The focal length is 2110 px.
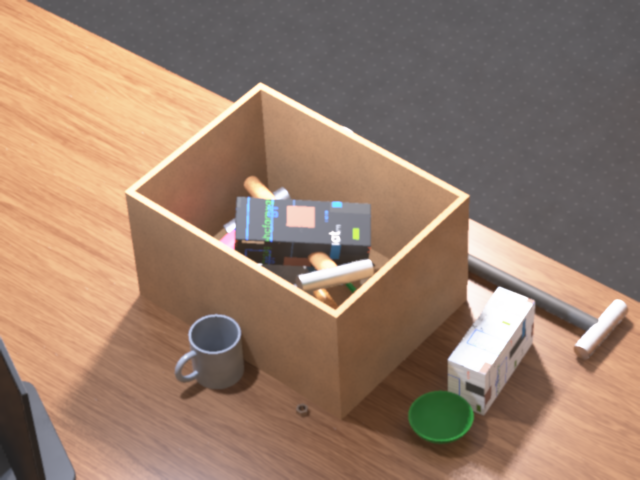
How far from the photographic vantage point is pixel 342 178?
3.21 metres

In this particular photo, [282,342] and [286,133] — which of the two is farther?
[286,133]

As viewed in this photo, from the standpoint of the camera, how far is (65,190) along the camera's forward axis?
3391 millimetres

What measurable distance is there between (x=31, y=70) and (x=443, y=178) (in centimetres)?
134.4

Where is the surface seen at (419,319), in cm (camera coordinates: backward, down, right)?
(-309.2, 11.7, 14.6)

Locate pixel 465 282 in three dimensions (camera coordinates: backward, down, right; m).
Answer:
(-3.160, 0.064, 0.218)

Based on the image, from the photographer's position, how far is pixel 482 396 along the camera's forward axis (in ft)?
9.86

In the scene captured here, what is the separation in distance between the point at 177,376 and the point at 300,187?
41.5 cm

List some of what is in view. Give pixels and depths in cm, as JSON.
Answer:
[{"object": "bowl", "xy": [440, 417], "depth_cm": 303.0}]

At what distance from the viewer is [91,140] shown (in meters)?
3.47

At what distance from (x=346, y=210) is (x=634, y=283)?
1.53 meters

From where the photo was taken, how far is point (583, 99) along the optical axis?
485.7 centimetres

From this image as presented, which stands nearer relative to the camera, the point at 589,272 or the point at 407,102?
the point at 589,272

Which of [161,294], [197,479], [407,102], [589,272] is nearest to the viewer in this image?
[197,479]

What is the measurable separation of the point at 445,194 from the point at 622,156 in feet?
5.71

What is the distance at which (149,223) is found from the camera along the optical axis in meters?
3.08

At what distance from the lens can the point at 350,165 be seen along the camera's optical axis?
3174 mm

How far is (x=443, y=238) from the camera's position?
303.2 cm
